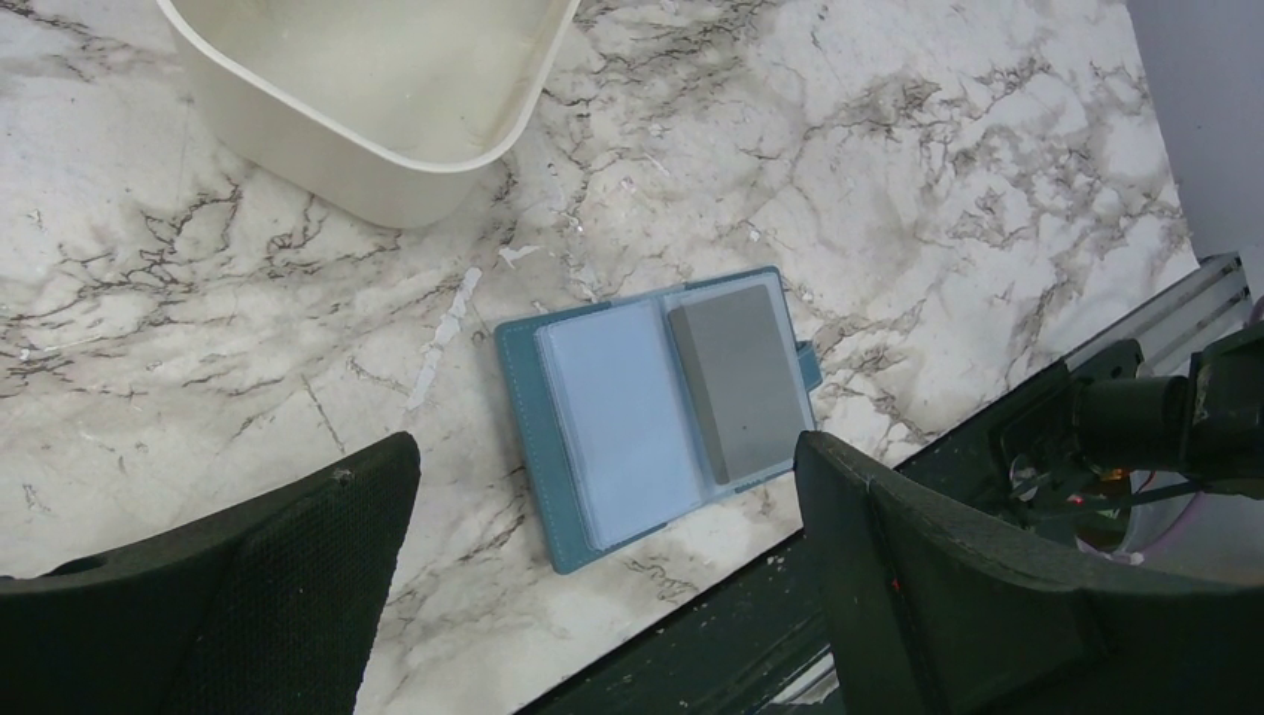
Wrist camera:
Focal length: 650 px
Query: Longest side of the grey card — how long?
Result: 8.5 cm
